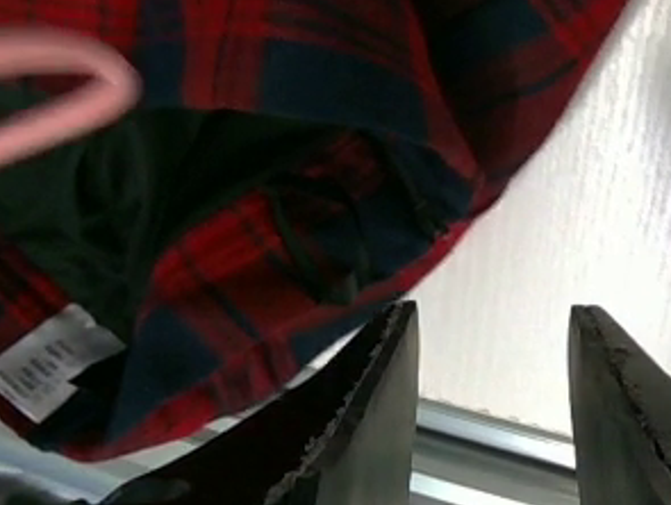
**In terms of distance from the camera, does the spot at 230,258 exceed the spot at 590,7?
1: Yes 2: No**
1

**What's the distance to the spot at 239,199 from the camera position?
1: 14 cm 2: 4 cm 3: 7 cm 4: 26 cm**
4

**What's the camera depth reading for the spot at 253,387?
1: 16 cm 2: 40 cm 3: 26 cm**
3

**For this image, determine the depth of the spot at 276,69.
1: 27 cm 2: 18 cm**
2

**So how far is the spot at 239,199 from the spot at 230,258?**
2 cm.

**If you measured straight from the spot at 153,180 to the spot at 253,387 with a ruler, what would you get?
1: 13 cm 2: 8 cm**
2

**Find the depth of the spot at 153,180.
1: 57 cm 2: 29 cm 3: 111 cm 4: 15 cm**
2

